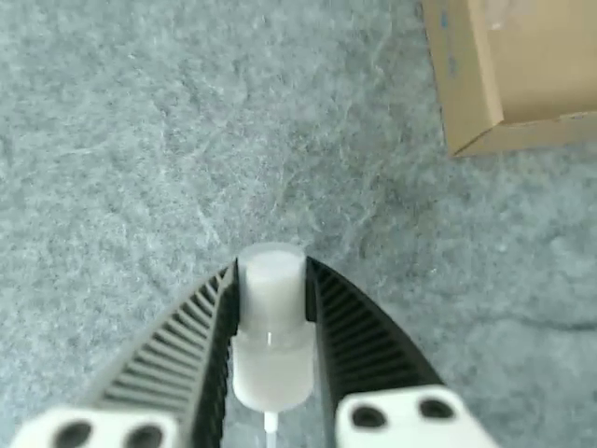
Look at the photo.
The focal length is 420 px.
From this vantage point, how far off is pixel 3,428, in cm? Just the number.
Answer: 21.7
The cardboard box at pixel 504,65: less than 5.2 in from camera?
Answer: No
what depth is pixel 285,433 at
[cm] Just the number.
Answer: 20.1
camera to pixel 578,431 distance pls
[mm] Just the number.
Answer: 195
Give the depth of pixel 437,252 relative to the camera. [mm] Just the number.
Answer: 206
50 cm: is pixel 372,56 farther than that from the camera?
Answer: No
